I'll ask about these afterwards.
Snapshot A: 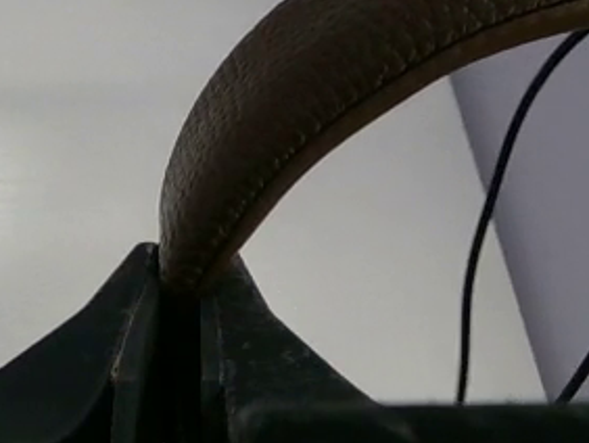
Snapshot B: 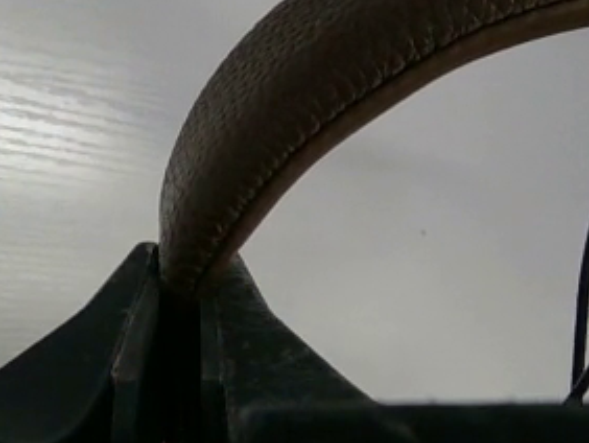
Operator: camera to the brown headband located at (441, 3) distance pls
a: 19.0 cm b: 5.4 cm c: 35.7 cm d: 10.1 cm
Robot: d
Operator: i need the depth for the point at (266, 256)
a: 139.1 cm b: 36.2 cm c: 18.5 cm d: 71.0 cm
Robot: b
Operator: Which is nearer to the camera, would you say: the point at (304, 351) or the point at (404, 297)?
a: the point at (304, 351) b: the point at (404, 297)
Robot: a
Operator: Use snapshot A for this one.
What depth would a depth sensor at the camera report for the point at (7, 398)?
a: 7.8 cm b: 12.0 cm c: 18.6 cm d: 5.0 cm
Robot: a
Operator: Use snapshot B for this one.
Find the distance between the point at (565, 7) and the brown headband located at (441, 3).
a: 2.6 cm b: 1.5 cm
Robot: b
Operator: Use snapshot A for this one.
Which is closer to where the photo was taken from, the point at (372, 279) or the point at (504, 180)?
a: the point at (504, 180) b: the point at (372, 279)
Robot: b
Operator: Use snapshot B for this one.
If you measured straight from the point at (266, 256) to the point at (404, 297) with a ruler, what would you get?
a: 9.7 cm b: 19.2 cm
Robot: a
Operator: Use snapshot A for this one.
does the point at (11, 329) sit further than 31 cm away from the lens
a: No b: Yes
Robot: b
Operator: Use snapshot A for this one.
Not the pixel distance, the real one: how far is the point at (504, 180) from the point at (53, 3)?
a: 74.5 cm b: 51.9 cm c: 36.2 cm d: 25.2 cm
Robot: b
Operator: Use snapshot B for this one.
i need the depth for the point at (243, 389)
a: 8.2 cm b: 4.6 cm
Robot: a
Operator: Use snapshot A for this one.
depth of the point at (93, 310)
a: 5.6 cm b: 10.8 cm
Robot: b
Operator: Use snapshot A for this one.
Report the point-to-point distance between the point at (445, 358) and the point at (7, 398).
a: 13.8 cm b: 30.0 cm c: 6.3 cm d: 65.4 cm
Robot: d
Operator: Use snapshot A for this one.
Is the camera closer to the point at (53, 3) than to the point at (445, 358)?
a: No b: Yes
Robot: b
